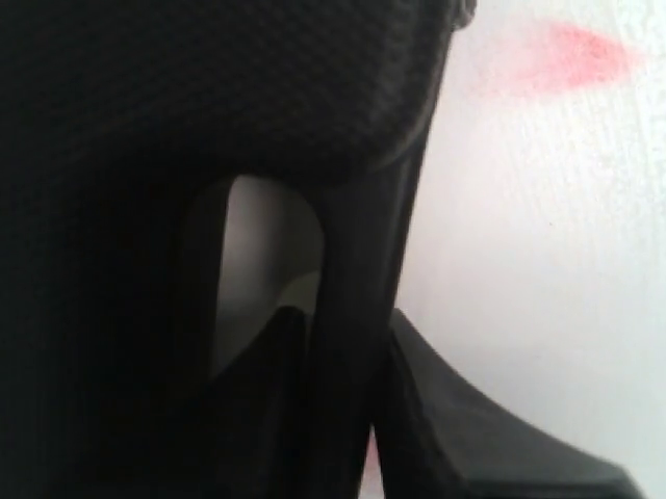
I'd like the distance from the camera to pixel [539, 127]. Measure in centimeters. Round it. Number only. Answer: 12
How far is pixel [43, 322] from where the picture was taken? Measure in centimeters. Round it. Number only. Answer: 8
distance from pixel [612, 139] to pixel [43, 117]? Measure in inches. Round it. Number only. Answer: 4
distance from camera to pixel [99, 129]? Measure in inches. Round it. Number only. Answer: 3
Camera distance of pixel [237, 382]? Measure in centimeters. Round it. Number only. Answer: 8
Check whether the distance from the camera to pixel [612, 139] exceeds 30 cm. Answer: no
